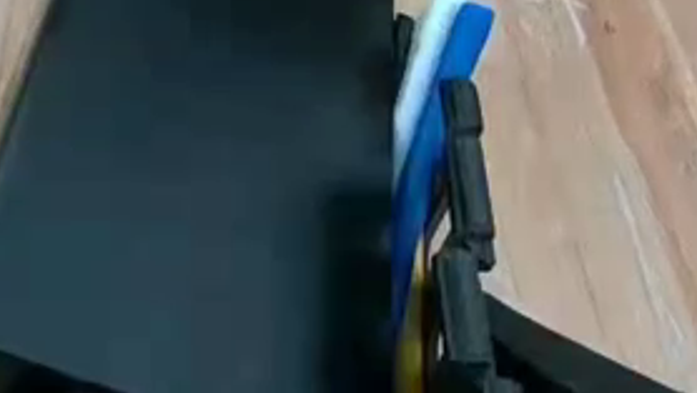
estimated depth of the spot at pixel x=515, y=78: 16.5 centimeters.
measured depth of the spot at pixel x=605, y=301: 14.2 centimeters.
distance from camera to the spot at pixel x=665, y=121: 16.5 centimeters.
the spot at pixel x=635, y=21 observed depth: 17.8 centimeters.
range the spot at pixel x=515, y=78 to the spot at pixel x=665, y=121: 2.8 centimeters.
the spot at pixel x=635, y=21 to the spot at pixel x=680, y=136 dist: 2.9 centimeters.
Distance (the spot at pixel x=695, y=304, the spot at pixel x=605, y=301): 1.5 centimeters.
